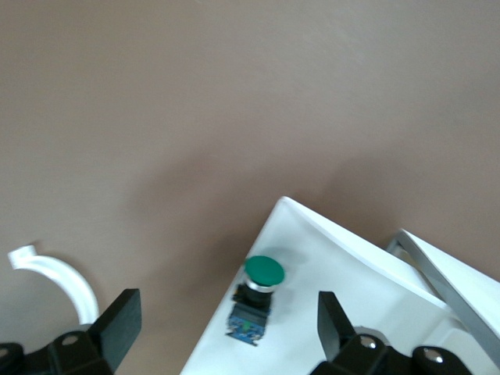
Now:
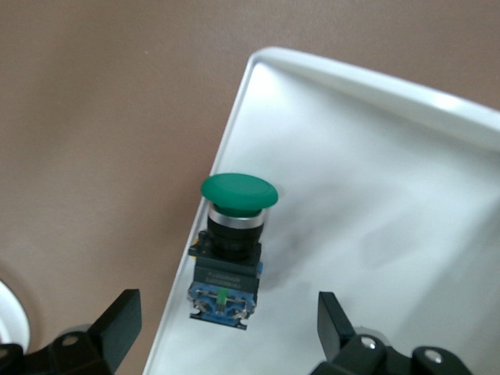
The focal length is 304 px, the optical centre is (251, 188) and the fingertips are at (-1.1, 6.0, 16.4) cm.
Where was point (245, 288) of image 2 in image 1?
[260, 323]
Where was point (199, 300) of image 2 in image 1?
[232, 325]
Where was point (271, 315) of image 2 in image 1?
[274, 339]
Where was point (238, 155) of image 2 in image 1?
[268, 247]
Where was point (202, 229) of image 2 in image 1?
[239, 284]
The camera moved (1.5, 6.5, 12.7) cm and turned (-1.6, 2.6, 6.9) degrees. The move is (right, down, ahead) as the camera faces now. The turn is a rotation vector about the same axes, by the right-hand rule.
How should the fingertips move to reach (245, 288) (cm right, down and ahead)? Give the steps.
Same point in image 1: (260, 323)
Lens distortion: small, but there's too little parallax to triangulate reliably
Estimated depth ≈ 15.6 cm
Right of the camera = (x - centre x) · depth / focal length = (245 - 251) · 15.6 / 304 = -0.3 cm
Down from the camera = (y - centre y) · depth / focal length = (288 - 188) · 15.6 / 304 = 5.1 cm
Offset = (right, down, depth) - fingertips = (-0.3, 5.1, 15.6) - (-1.1, 6.0, 16.4) = (0.8, -0.9, -0.8) cm
Between the fingers? yes
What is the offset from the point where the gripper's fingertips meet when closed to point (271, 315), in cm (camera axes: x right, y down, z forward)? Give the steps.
Same point in image 1: (274, 339)
Lens distortion: small, but there's too little parallax to triangulate reliably
Estimated depth ≈ 21.2 cm
Right of the camera = (x - centre x) · depth / focal length = (271 - 251) · 21.2 / 304 = 1.4 cm
Down from the camera = (y - centre y) · depth / focal length = (315 - 188) · 21.2 / 304 = 8.9 cm
Offset = (right, down, depth) - fingertips = (1.4, 8.9, 21.2) - (-1.1, 6.0, 16.4) = (2.5, 2.9, 4.8) cm
Between the fingers? no
